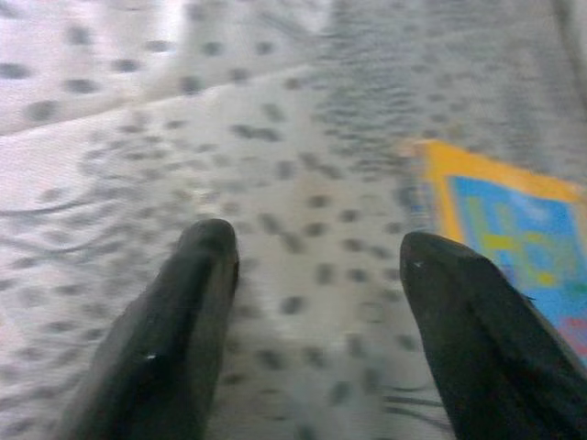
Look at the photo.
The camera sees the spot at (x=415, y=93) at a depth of 7.2 in.
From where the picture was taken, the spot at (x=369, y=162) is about 6.0 in away.
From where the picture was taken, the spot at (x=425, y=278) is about 3.5 in away.
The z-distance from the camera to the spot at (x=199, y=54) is 5.2 in.
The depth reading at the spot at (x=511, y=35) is 10.6 in.
